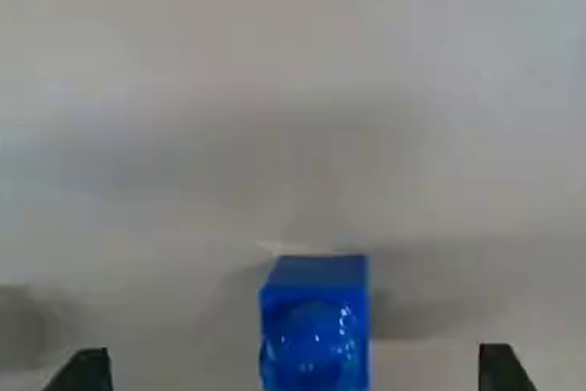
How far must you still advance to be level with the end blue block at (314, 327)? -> 2 cm
